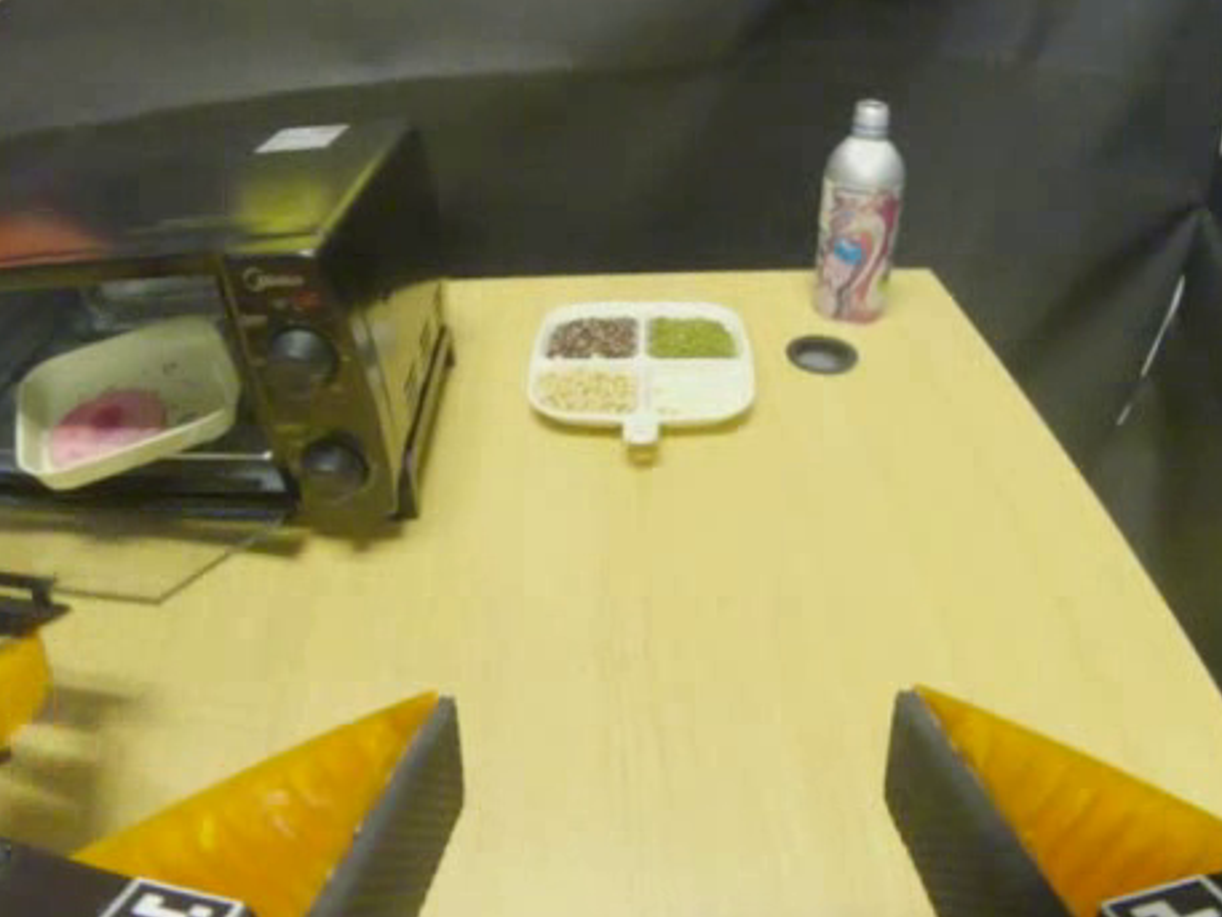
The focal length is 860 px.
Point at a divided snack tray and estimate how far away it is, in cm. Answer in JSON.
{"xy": [611, 383], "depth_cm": 58.3}
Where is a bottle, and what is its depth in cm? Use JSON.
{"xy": [859, 183], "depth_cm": 62.1}
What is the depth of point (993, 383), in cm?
60.8
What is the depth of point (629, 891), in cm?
28.0
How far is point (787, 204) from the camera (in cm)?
81.0
